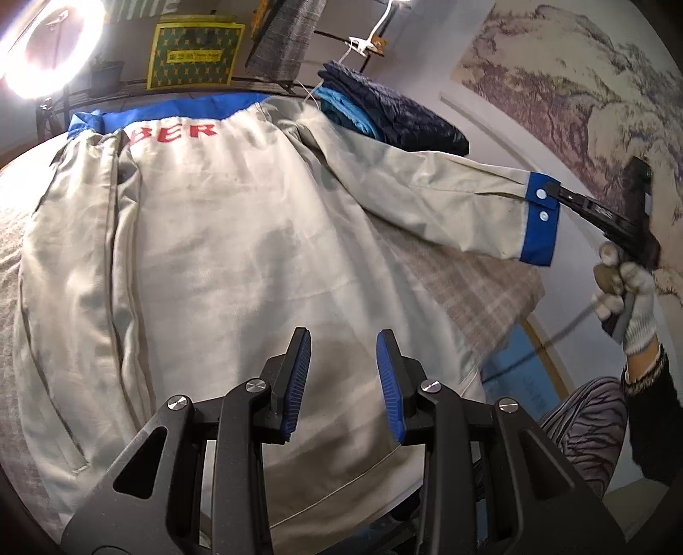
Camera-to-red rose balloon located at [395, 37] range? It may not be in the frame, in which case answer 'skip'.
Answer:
skip
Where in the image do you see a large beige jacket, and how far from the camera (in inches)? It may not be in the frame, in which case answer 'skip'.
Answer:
[239, 256], 8.9 inches
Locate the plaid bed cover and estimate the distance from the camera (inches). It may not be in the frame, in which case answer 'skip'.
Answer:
[483, 290], 13.6 inches
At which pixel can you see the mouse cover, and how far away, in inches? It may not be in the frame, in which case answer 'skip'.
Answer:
skip
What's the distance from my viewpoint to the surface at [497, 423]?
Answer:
Judging by eye, the surface at [497, 423] is 2.4 inches from the camera.
